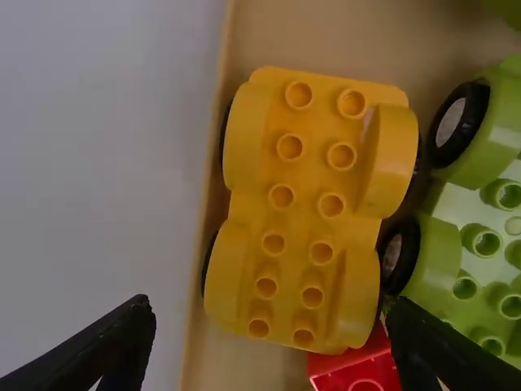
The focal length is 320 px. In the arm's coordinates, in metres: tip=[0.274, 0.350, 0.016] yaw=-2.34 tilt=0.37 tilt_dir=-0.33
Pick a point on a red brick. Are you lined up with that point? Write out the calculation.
Red brick: pixel (358, 371)
Going straight down, the gripper lands at: (277, 290)
Offset right in the image ≈ 0.030 m
Offset up in the image ≈ -0.031 m
Image right, in the arm's axes = (cos(yaw), sin(yaw)) = (cos(-2.34), sin(-2.34)) = (-0.696, -0.718)
Image up, in the arm's axes = (-sin(yaw), cos(yaw)) = (0.718, -0.696)
Move = offset right × image right + offset up × image up = 0.030 × (-0.696, -0.718) + (-0.031) × (0.718, -0.696) = (-0.043, 0.000) m
Target = tip + move = (0.274, 0.350) + (-0.043, 0.000) = (0.231, 0.350) m
Length of the move = √((-0.043)² + 0.000²) = 0.043 m
Lined up (within 0.02 m)? 0.043 ≥ 0.02, so no
